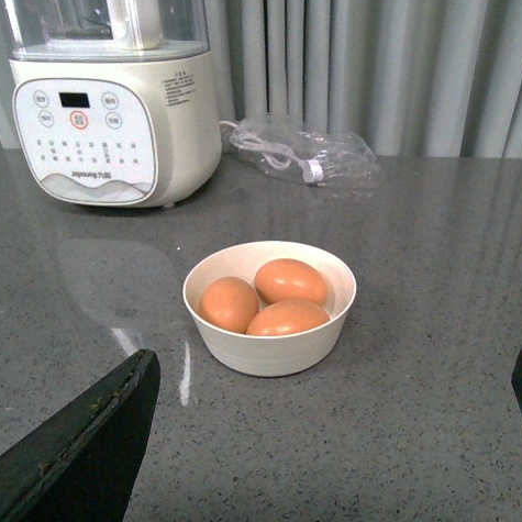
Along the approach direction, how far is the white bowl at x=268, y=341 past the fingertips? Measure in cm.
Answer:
12.4
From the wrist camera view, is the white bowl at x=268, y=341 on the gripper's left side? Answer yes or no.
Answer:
Yes
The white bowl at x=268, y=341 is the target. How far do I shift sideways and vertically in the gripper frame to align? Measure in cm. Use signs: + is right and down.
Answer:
-2.2, 9.8
